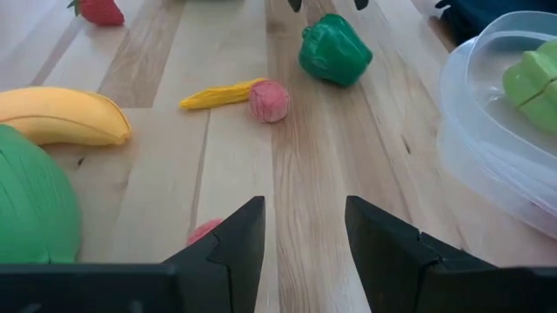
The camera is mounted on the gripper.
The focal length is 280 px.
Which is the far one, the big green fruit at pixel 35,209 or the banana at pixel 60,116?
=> the banana
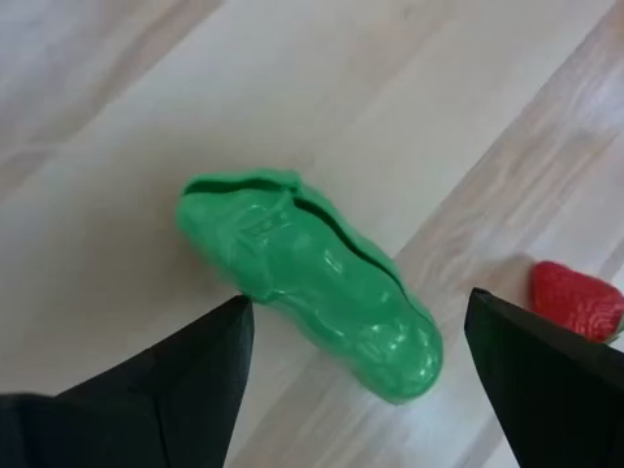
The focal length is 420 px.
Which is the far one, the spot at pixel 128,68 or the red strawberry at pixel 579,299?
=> the red strawberry at pixel 579,299
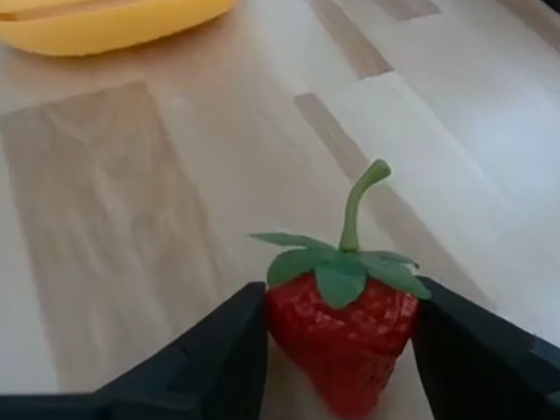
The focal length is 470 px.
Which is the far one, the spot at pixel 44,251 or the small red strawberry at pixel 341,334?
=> the spot at pixel 44,251
